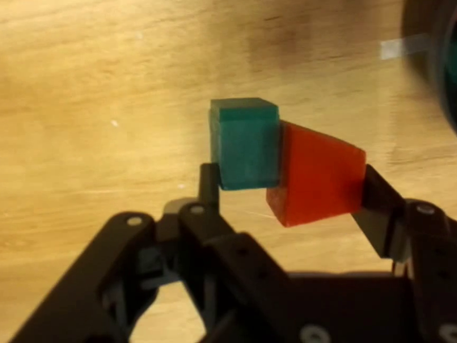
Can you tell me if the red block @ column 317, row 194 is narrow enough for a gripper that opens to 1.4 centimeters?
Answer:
No.
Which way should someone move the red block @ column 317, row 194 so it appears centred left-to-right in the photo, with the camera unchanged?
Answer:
left
